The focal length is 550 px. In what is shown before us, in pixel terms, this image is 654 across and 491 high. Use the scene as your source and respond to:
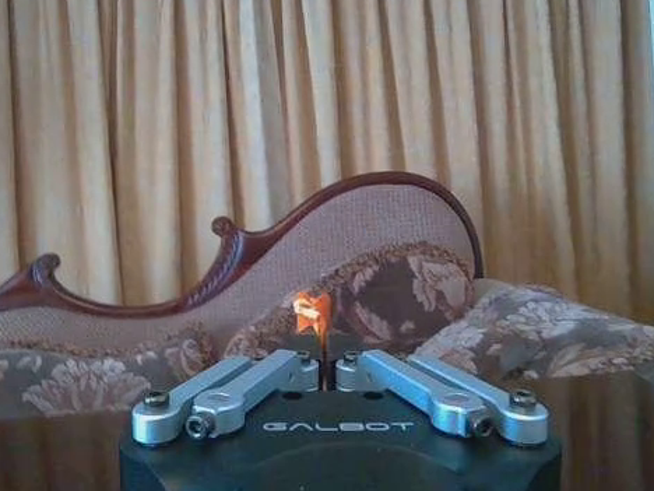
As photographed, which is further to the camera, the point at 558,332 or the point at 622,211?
the point at 622,211

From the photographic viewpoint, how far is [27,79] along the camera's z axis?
2.112 meters

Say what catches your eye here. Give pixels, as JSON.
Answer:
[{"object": "small yellowish scrap", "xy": [312, 311]}]

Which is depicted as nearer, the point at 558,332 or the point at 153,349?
the point at 558,332

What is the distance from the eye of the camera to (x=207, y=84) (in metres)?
2.178

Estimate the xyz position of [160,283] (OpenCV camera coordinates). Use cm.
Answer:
(-68.9, 15.5, 223.0)

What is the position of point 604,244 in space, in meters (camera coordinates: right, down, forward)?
(1.197, -0.009, 2.436)

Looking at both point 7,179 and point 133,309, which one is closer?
point 133,309

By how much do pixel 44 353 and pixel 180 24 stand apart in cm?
140.3

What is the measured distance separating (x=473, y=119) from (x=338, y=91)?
22.61 inches

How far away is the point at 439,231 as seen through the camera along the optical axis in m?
1.717

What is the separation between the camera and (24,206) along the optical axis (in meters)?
2.149

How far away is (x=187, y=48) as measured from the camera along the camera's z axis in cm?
217.3

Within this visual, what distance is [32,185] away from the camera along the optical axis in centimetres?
214.9

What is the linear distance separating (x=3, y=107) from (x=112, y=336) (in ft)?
3.852

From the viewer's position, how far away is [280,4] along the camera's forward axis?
221.8 centimetres

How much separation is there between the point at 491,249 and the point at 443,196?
699 mm

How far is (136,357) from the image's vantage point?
1.496 metres
